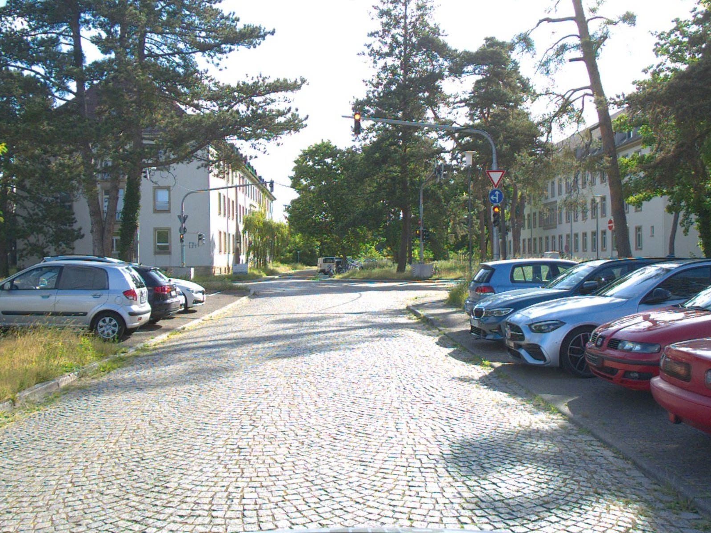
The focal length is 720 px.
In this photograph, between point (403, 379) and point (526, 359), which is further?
point (526, 359)

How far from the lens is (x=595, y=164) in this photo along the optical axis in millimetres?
30362

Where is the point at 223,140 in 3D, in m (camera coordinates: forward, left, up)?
(32.49, 6.00, 5.47)

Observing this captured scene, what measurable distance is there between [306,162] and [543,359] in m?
66.2

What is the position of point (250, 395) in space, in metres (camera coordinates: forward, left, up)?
(8.01, 1.17, -1.37)

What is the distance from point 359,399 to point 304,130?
28.0 m

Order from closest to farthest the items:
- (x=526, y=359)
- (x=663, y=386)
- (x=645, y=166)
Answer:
(x=663, y=386) → (x=526, y=359) → (x=645, y=166)

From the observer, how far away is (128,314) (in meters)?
13.9

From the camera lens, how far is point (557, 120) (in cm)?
3166

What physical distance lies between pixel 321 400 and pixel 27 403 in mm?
3442

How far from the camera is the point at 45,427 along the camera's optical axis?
6.84 metres

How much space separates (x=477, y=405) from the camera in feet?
25.0

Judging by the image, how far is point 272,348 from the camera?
12.4 m

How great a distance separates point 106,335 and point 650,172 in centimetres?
1194

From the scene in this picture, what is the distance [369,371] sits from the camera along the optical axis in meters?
9.77

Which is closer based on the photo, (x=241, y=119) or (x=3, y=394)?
(x=3, y=394)

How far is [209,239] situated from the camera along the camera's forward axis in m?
62.6

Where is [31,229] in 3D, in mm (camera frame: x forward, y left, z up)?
(54940, 24928, 2722)

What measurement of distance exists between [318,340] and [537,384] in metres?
5.40

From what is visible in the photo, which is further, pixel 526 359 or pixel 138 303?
pixel 138 303

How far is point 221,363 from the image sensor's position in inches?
424

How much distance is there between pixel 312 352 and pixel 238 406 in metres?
4.33

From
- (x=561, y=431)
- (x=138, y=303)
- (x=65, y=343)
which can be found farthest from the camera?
(x=138, y=303)
